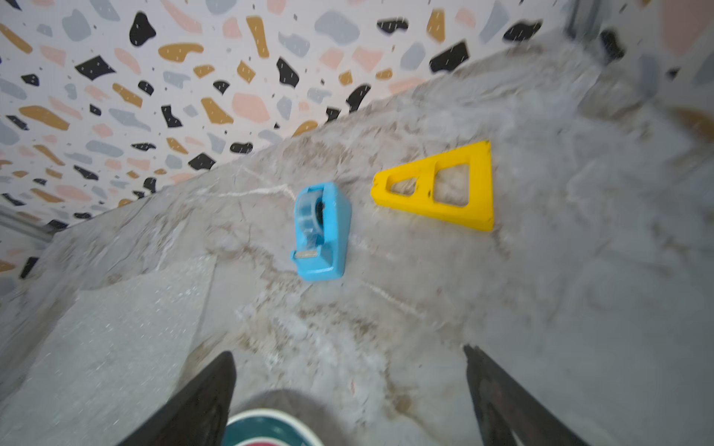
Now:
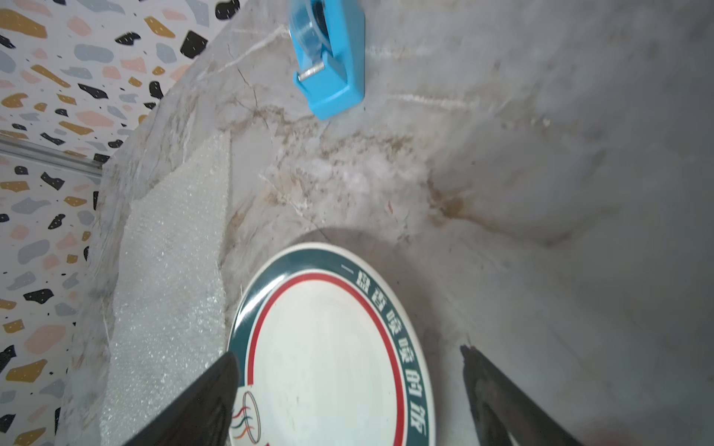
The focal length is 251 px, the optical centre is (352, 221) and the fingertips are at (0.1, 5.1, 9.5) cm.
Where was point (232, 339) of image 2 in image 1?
out of view
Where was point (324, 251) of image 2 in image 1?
[288, 426]
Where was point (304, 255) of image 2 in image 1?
[267, 422]
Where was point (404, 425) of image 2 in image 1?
out of view
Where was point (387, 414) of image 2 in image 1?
out of view
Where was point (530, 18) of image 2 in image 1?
[461, 265]
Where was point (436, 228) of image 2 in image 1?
[388, 420]
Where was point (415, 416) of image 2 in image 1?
out of view
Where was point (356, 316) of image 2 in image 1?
out of view
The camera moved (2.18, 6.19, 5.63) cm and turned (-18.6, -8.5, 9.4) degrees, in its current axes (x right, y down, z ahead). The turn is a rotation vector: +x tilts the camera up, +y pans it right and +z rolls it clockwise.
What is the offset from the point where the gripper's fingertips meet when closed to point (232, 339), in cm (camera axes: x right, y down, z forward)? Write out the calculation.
Match in image 1: out of view, so can't triangulate
Depth by eye ≈ 22.7 cm
Right of the camera ≈ -10.9 cm
Down from the camera ≈ 10.0 cm
Offset = (right, down, depth) - fingertips = (-10.9, 10.0, 22.7) - (0.1, 5.1, 9.5) = (-11.0, 4.9, 13.2) cm
Between the fingers? no
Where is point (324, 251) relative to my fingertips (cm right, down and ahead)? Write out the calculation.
Match in image 1: (288, 426)
Lens distortion: small, but non-square pixels can throw off triangulation
Depth by eye ≈ 18.0 cm
Right of the camera ≈ -2.0 cm
Down from the camera ≈ 2.0 cm
Offset = (right, down, depth) - fingertips = (-2.0, 2.0, 18.0) - (0.1, 5.1, 9.5) = (-2.1, -3.1, 8.5) cm
Between the fingers? no
